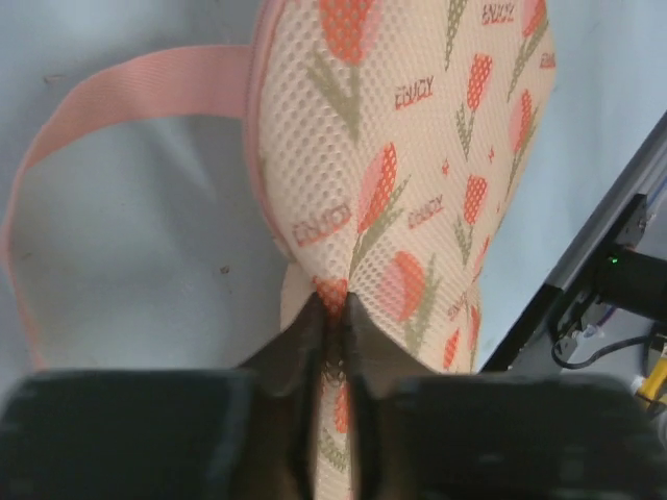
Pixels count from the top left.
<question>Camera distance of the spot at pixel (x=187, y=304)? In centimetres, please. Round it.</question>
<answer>17</answer>
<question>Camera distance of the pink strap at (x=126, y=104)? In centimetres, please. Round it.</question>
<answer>13</answer>
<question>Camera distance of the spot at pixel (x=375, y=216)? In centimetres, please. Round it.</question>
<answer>14</answer>
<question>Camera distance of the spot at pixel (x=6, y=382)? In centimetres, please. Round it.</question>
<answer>13</answer>
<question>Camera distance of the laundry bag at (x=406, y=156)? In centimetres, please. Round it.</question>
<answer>15</answer>
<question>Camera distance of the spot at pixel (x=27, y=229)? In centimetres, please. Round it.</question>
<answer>13</answer>
